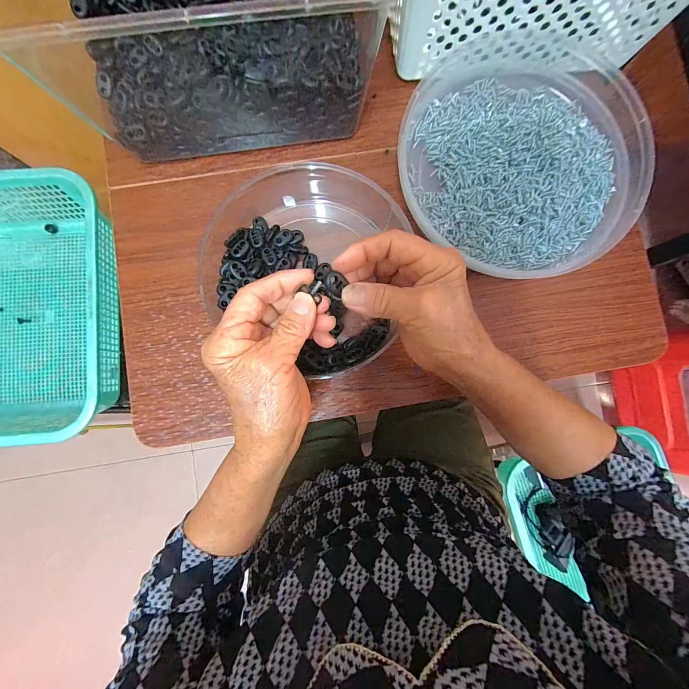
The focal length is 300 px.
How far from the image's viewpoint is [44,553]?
0.92 m

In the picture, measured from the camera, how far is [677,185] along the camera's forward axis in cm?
46.6

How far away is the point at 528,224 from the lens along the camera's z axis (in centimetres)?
29.5

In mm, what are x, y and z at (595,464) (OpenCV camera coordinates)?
(196, 94, 235)

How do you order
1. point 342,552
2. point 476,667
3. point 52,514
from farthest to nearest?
1. point 52,514
2. point 342,552
3. point 476,667

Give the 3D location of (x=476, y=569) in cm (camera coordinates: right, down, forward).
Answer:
(9.4, 16.0, 21.4)

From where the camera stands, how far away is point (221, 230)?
0.32 metres

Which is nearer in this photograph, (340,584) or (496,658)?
(496,658)

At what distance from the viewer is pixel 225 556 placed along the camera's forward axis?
0.23 metres

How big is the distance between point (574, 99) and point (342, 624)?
52.9cm

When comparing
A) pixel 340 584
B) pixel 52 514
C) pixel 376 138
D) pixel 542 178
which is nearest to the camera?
pixel 340 584

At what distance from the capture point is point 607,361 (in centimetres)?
33.3

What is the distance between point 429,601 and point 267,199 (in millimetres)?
387

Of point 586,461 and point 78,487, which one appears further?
point 78,487

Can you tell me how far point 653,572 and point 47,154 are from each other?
1.12 m

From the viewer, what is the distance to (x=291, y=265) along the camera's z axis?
1.024 ft

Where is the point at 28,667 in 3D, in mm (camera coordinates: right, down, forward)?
(-920, 940, 873)

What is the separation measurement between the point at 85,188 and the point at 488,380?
23.67 inches

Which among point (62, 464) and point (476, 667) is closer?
point (476, 667)

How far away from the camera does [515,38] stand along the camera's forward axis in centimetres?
31.3

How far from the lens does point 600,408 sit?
0.89 m

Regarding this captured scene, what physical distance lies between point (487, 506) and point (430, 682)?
0.25 m

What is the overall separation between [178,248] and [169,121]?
4.68 inches
